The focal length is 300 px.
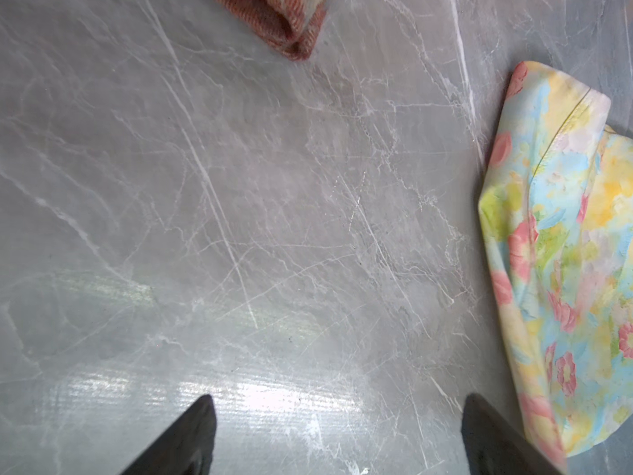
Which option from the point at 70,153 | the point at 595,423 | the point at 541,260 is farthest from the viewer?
the point at 595,423

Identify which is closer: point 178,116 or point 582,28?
point 178,116

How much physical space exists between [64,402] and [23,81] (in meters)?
0.15

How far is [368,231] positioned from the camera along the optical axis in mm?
217

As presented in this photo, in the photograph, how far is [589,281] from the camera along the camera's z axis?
1.032 feet

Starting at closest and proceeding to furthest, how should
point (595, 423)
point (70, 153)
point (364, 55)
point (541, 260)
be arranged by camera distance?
1. point (70, 153)
2. point (364, 55)
3. point (541, 260)
4. point (595, 423)

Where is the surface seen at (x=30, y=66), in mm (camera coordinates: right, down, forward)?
(-128, -72, 148)

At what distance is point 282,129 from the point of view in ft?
0.62

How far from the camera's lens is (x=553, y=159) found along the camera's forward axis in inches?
9.30

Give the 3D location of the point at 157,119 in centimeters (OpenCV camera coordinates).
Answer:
(-8.2, -5.8, 16.6)

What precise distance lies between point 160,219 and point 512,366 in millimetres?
296

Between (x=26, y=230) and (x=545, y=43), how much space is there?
392 millimetres

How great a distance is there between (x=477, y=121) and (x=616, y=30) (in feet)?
0.70

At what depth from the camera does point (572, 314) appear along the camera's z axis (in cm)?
30.6

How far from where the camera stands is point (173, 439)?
76mm

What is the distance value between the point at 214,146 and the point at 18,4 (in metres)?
0.09

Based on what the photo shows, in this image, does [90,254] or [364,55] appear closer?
[90,254]

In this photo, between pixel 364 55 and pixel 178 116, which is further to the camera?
pixel 364 55

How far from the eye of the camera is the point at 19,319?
0.16 metres

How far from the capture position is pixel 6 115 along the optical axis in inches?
5.81

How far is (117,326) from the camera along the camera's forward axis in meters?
0.17

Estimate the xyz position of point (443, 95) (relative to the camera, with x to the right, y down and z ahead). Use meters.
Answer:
(0.099, -0.102, 0.224)

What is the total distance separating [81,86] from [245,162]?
80 mm
